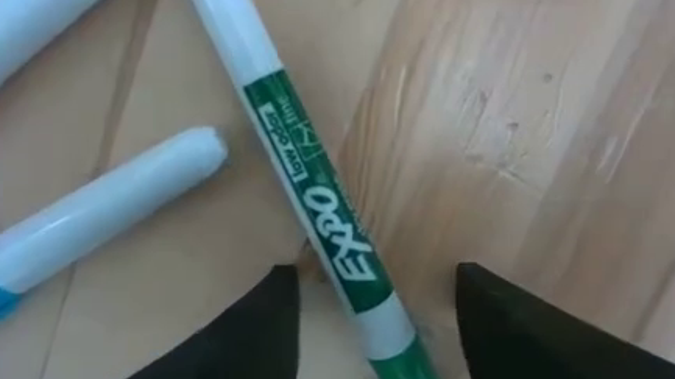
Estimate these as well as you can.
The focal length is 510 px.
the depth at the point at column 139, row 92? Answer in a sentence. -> Judging by eye, the point at column 139, row 92 is 0.08 metres from the camera.
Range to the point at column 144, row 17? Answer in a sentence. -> The camera is separated from the point at column 144, row 17 by 0.08 metres.
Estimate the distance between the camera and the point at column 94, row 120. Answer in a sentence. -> The point at column 94, row 120 appears at a camera distance of 0.08 metres.
